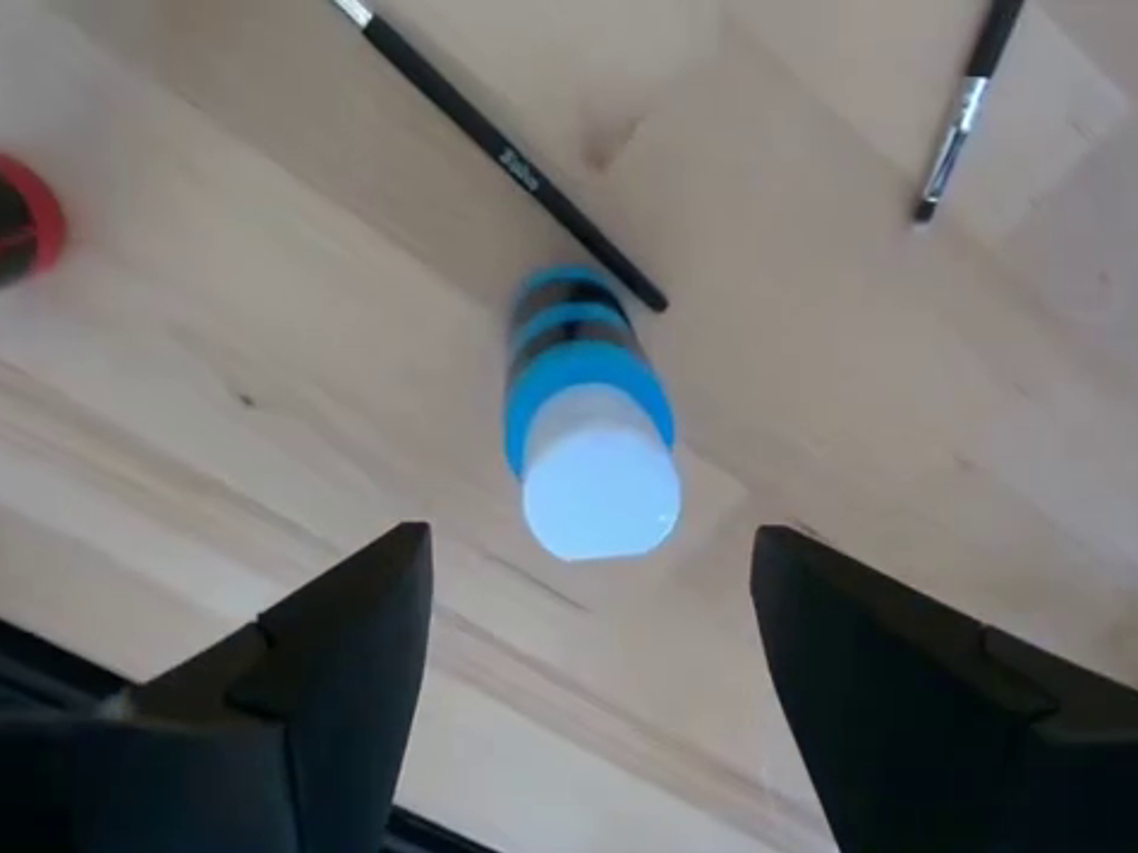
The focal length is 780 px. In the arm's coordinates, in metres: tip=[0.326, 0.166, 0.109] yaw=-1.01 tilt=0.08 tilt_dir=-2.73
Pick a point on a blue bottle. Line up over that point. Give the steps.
Blue bottle: pixel (585, 432)
Going straight down, the gripper lands at: (593, 481)
Offset right in the picture ≈ -0.001 m
Offset up in the picture ≈ 0.008 m
Picture right, in the arm's axes = (cos(yaw), sin(yaw)) = (cos(-1.01), sin(-1.01)) = (0.532, -0.847)
Picture up, in the arm's axes = (-sin(yaw), cos(yaw)) = (0.847, 0.532)
Move = offset right * picture right + offset up * picture up = -0.001 * (0.532, -0.847) + 0.008 * (0.847, 0.532) = (0.006, 0.005) m
New position = tip + move = (0.326, 0.166) + (0.006, 0.005) = (0.332, 0.171) m
Distance to move = sqrt(0.006^2 + 0.005^2) = 0.008 m
Lined up before moving (within 0.02 m)? 0.008 < 0.02, so yes
